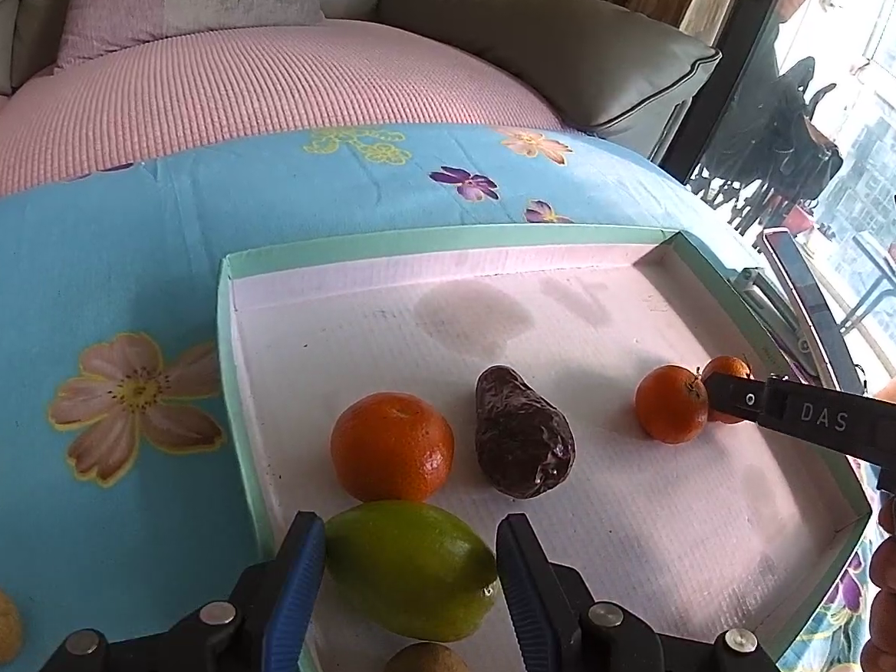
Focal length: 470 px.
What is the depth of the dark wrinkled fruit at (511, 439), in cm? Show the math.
True size ≈ 3.3 cm
Edges: (483, 472), (546, 400)
Size in the image = √((546 - 483)² + (472 - 400)²) = 96 px
Depth = focal length · true size / size in the image = 470 · 3.3 / 96 = 16.2 cm
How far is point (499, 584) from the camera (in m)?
0.122
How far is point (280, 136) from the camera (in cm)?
30.2
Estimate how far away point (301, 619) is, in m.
0.092
